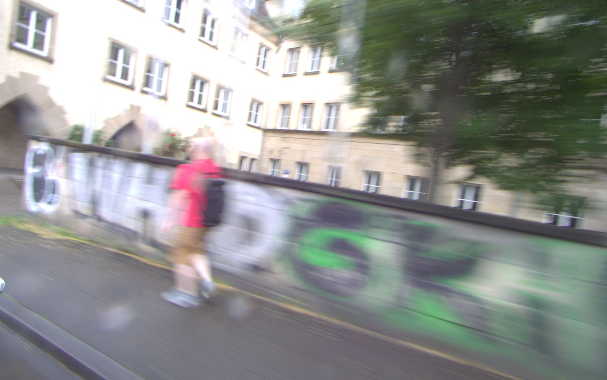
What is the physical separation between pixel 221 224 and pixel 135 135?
66.2 feet

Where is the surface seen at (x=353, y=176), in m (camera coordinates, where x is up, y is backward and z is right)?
(0.76, -19.30, 3.00)

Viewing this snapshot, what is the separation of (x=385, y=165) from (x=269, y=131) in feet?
31.3

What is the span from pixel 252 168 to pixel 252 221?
2067 cm

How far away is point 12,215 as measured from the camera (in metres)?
8.20

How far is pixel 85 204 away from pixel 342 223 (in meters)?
4.95

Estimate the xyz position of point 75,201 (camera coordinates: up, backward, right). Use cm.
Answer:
(-21, -597, -423)

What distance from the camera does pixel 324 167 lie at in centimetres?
2068

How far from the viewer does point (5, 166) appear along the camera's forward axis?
1582 centimetres

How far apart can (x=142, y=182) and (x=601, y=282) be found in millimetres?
5595

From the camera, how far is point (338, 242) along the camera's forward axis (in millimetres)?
3498

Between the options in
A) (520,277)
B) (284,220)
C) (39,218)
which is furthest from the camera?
(39,218)

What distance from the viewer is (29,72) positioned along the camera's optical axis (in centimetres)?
1347

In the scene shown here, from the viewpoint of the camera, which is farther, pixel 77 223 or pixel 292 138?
pixel 292 138

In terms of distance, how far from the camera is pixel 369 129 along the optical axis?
620 cm

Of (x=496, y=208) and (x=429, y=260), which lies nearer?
(x=429, y=260)

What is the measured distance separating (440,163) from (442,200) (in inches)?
18.6

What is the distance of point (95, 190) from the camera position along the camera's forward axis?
568 cm

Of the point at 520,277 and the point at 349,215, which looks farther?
the point at 349,215

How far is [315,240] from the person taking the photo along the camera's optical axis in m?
3.61

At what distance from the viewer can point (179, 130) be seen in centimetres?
1921

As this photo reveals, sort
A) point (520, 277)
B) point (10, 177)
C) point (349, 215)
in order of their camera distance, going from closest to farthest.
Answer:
1. point (520, 277)
2. point (349, 215)
3. point (10, 177)

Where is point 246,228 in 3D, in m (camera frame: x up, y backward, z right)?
(-0.48, -4.07, -0.73)
